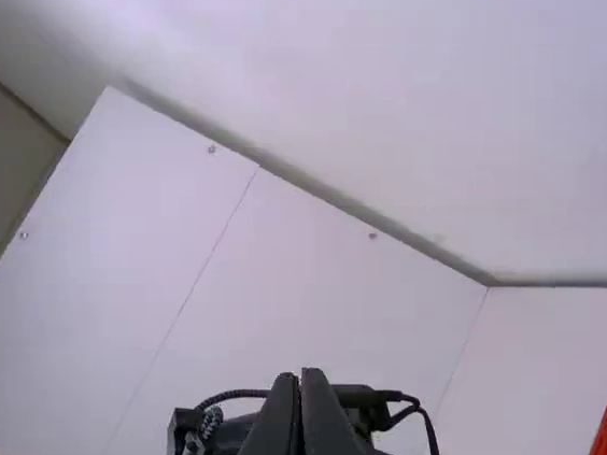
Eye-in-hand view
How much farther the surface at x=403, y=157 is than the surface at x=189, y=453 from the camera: 48.9 cm.
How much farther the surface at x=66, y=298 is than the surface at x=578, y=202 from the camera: 31.9 cm.
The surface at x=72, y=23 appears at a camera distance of 85.5 cm.
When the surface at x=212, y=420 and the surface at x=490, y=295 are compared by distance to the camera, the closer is the surface at x=212, y=420.
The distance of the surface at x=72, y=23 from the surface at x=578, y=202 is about 96.1 cm.
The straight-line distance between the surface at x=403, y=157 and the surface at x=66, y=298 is 72.7 cm.
